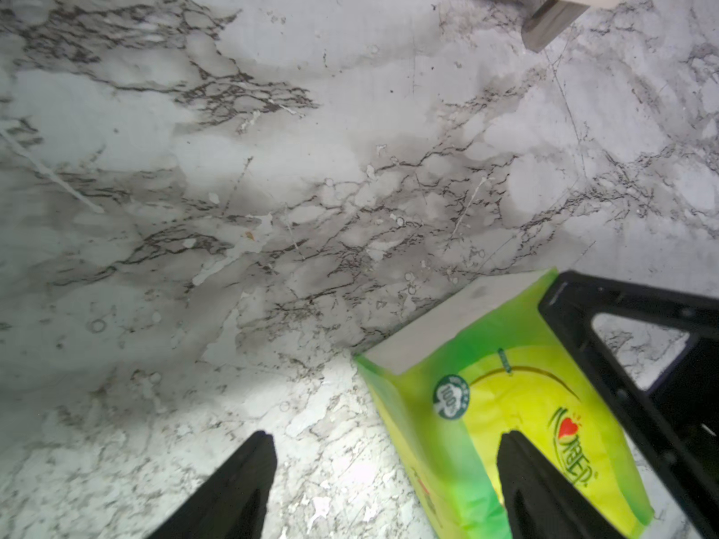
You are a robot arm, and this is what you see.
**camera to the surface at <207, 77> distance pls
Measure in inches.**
6.0 inches

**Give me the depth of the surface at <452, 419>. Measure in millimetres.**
107 millimetres

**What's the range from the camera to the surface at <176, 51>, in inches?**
5.9 inches

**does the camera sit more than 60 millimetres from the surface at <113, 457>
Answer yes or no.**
yes

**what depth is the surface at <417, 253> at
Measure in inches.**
7.1 inches

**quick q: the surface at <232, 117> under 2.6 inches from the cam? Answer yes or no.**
no

